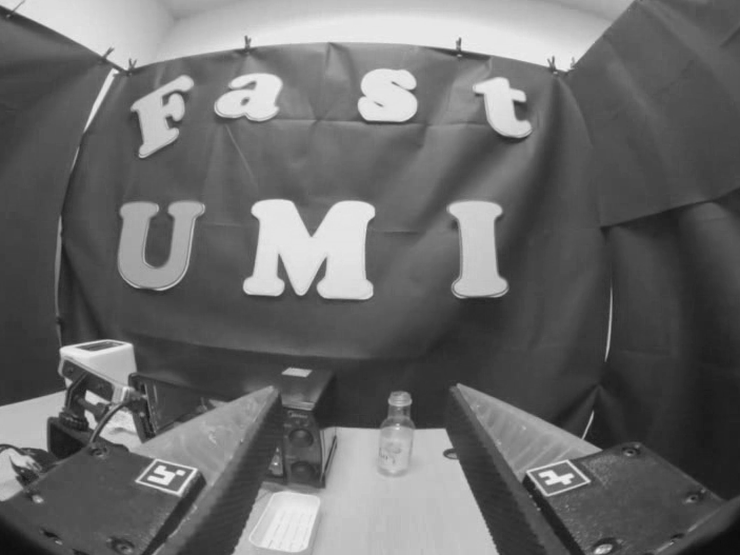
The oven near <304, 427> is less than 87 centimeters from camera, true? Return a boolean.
True
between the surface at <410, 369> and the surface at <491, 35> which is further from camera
The surface at <491, 35> is the more distant one.
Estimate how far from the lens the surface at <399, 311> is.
Roughly 88.7 centimeters from the viewpoint.
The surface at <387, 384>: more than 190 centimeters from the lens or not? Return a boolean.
False
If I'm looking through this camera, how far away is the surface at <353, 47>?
Maybe 96.2 centimeters.
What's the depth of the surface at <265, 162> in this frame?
92.0 centimeters or so.
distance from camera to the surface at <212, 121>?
That's 89.9 centimeters.
